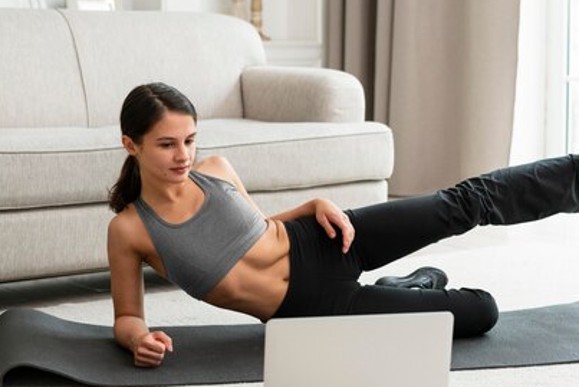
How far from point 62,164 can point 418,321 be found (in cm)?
144

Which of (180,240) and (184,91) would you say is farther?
(184,91)

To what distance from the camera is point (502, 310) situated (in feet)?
10.3

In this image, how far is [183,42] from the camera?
426 centimetres

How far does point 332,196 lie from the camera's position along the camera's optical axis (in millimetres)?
3736

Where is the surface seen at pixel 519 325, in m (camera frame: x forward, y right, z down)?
(2.87, 0.53, 0.30)

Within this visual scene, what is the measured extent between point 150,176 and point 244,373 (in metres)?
0.44

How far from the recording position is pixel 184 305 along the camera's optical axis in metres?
3.24

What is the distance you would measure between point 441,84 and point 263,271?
9.42 feet

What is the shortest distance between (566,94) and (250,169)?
2.27 metres

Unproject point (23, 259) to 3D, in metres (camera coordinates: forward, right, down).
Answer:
(3.17, -0.67, 0.17)

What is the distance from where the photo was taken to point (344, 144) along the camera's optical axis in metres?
3.73

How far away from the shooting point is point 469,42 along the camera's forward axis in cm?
516

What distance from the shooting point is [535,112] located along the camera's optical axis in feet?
17.5

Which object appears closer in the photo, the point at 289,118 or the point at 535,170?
the point at 535,170

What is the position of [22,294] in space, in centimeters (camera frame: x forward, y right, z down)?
(347, -74, 28)

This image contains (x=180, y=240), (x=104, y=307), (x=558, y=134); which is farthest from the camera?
(x=558, y=134)

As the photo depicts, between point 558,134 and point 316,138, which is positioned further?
point 558,134

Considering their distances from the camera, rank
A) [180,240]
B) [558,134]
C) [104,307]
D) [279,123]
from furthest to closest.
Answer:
[558,134] > [279,123] > [104,307] > [180,240]

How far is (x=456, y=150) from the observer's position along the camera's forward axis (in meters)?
5.32

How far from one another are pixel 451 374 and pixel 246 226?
515 millimetres

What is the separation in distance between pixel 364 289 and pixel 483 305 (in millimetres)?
279

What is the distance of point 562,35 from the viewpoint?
5289mm
